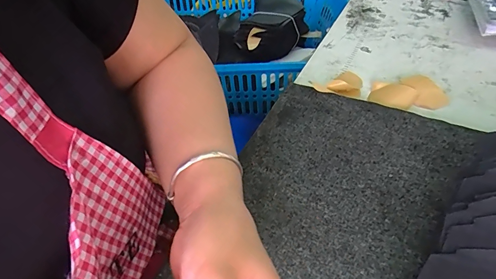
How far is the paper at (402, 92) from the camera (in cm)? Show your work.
Endpoints: (366, 99), (449, 99)
True size: about 10.2 cm
Apparent size = 449 - 366 = 83 px
Focal length: about 340 px
Distance from the camera = focal length * true size / apparent size = 340 * 10.2 / 83 = 41.8 cm
